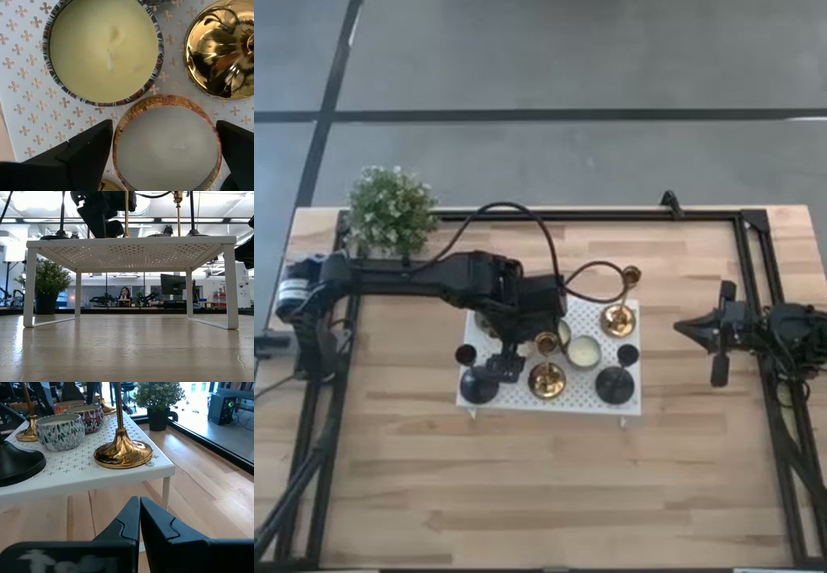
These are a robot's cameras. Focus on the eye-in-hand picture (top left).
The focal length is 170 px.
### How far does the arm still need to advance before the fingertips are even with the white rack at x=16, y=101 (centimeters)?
1.5 cm

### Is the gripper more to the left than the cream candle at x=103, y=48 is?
no

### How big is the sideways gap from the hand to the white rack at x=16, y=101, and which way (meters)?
0.104 m left

